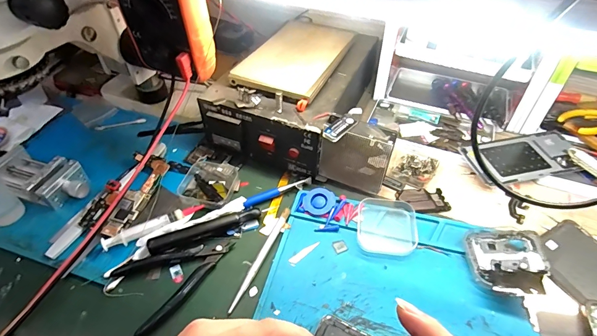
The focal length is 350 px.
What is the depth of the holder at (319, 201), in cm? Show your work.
Edges: (302, 201), (336, 201)
Actual size parallel to the image plane ≈ 4.0 cm
Size in pixels = 336 - 302 = 34 px
Distance = focal length * actual size / size in pixels = 350 * 4.0 / 34 = 41.2 cm
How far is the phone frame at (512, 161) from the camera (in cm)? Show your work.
Edges: (470, 165), (573, 146)
Actual size parallel to the image plane ≈ 14.1 cm
Size in pixels = sqrt((573 - 470)^2 + (165 - 146)^2) = 105 px
Distance = focal length * actual size / size in pixels = 350 * 14.1 / 105 = 47.0 cm
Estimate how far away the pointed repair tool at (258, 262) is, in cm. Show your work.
Edges: (288, 208), (228, 316)
Actual size parallel to the image plane ≈ 13.2 cm
Size in pixels = sqrt((288 - 228)^2 + (316 - 208)^2) = 124 px
Distance = focal length * actual size / size in pixels = 350 * 13.2 / 124 = 37.3 cm
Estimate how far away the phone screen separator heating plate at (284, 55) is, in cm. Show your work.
Edges: (229, 81), (355, 34)
Actual size parallel to the image plane ≈ 18.4 cm
Size in pixels = sqrt((355 - 229)^2 + (81 - 34)^2) = 134 px
Distance = focal length * actual size / size in pixels = 350 * 18.4 / 134 = 48.1 cm
